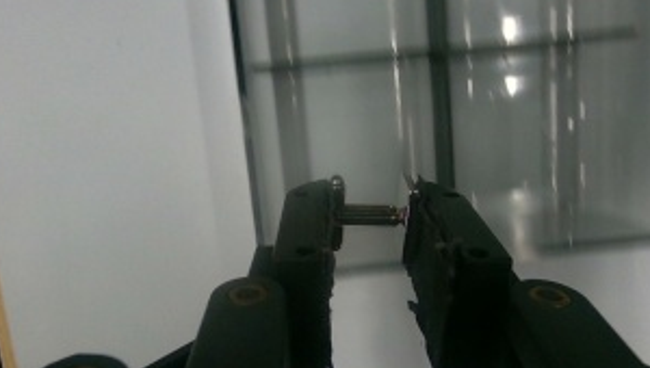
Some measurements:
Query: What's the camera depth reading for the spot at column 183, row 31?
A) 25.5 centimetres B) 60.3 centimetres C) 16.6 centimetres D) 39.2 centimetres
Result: C)
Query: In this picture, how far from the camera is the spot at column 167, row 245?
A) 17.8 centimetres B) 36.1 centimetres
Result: A)
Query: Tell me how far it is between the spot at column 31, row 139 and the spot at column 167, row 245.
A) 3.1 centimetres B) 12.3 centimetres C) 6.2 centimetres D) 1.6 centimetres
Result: C)
